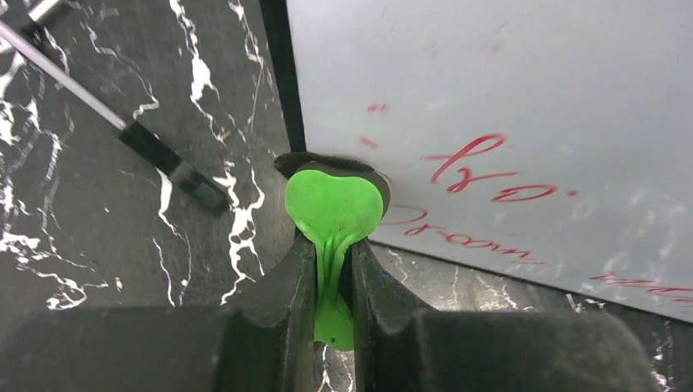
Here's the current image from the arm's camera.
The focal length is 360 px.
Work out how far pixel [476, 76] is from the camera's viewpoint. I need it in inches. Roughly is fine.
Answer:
4
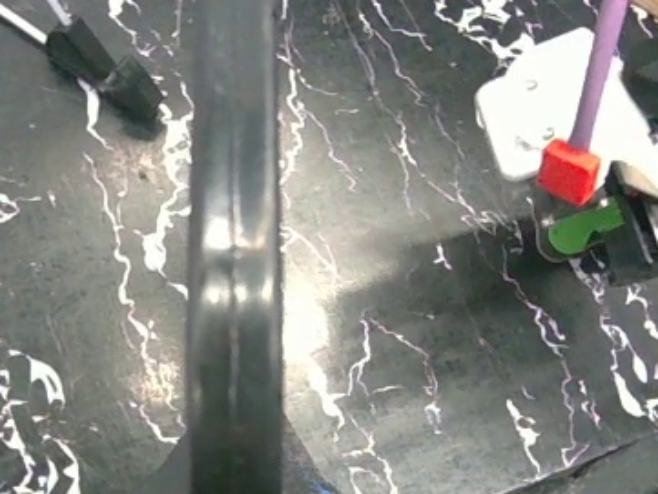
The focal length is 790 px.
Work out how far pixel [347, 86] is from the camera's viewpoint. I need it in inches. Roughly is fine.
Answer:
19
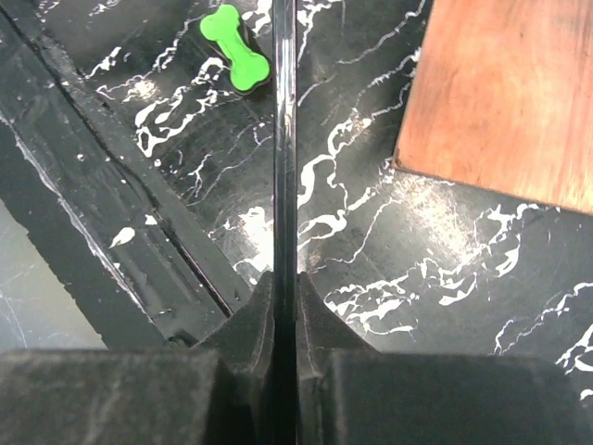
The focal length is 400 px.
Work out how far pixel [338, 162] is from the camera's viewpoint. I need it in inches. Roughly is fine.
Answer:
14
